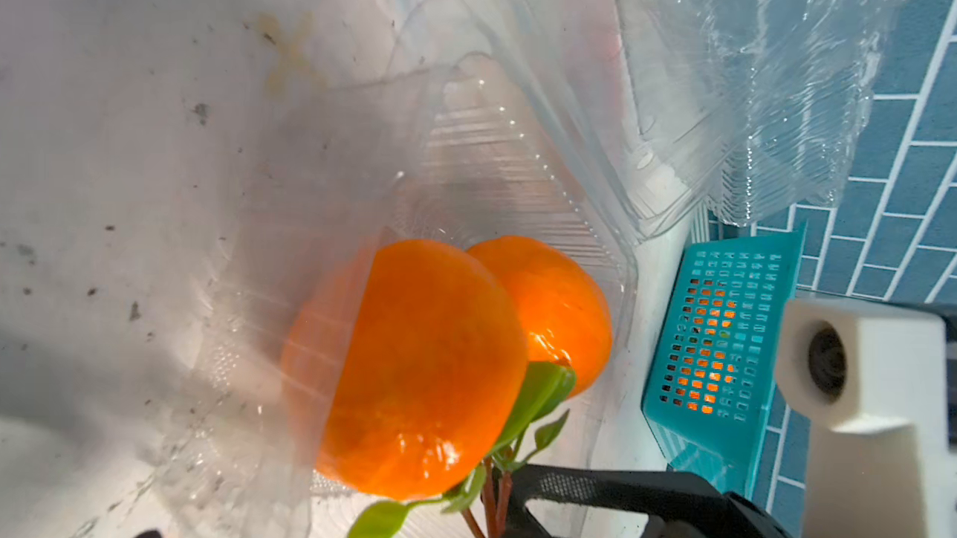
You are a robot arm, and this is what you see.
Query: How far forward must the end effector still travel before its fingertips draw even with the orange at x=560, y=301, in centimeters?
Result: About 7.7 centimeters, forward only.
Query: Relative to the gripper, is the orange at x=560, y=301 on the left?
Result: No
